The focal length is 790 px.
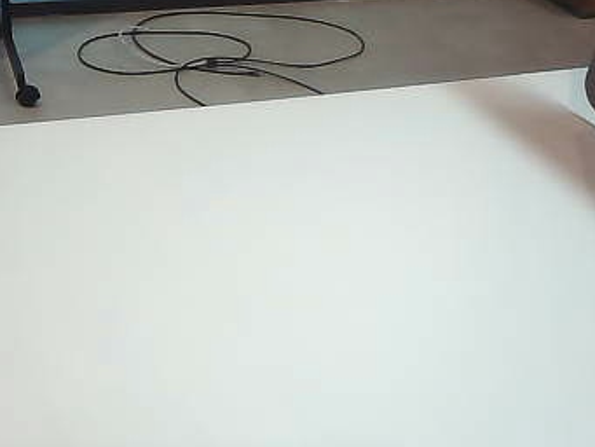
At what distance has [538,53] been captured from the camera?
3041 mm

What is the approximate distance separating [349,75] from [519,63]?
0.682 meters

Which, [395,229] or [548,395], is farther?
[395,229]

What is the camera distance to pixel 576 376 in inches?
21.83

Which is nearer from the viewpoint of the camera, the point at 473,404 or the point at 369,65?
the point at 473,404

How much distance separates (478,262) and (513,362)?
0.109 m

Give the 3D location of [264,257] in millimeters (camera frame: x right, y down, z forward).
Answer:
(-26, 26, 609)

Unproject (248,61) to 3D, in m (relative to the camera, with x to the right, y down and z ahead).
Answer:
(-0.167, -0.551, 2.691)

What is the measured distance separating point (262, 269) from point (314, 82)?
2.090 meters

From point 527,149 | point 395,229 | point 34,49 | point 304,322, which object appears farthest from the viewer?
point 34,49

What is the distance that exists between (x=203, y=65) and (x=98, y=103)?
43.2 centimetres

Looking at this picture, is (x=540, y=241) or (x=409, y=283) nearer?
(x=409, y=283)

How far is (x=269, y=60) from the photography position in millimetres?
2716

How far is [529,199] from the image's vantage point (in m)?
0.734

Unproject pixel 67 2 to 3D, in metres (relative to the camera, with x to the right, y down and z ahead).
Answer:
(-0.822, -0.789, 2.781)

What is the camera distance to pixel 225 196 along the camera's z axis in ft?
2.200

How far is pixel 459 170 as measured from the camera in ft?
2.498

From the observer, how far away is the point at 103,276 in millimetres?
565

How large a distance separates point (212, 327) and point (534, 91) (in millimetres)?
554

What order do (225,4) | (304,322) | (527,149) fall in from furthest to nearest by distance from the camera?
(225,4) → (527,149) → (304,322)

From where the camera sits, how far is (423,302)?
0.594m

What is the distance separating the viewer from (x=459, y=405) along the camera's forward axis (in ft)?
1.691

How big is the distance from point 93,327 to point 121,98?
1.975 m
